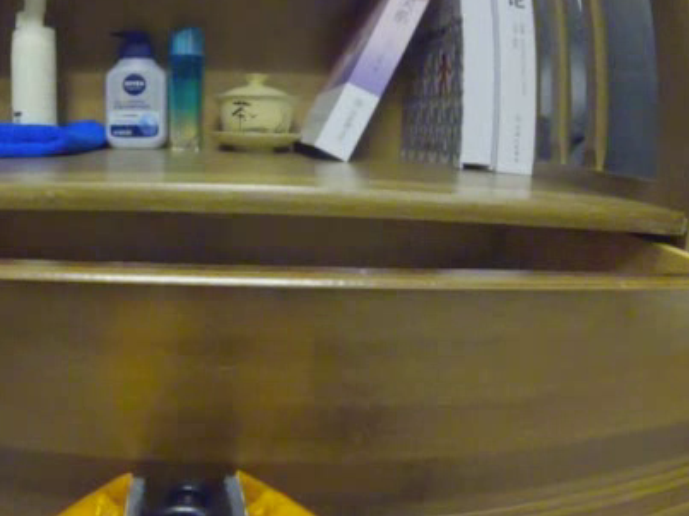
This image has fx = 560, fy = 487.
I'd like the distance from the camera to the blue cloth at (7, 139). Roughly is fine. It's 0.39 m away.
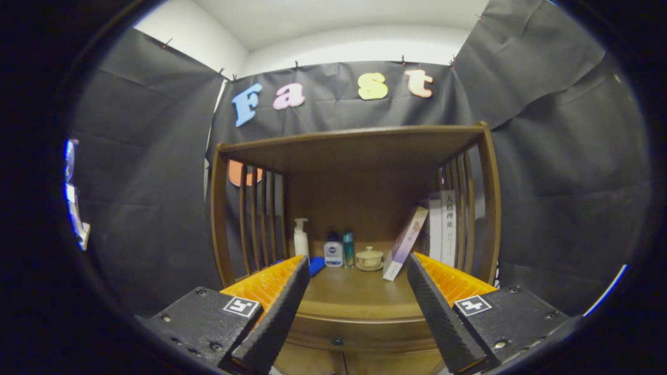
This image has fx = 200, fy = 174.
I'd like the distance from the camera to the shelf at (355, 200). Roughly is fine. It's 0.65 m away.
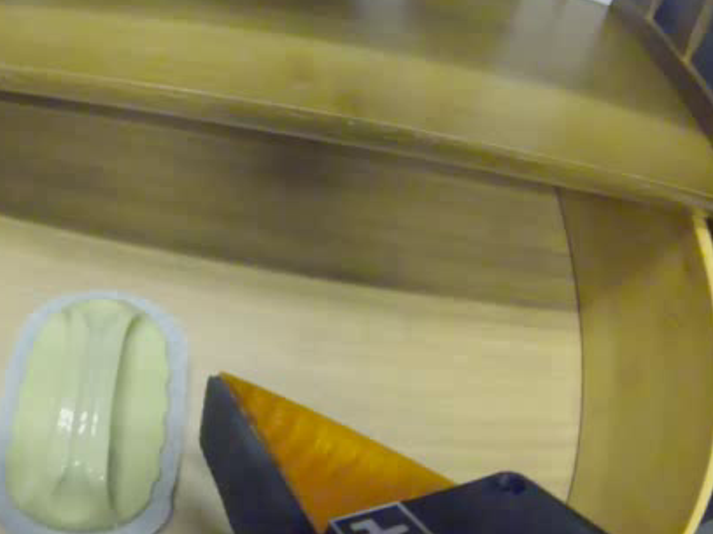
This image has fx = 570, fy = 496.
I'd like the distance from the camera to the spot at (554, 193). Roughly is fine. It's 0.38 m away.
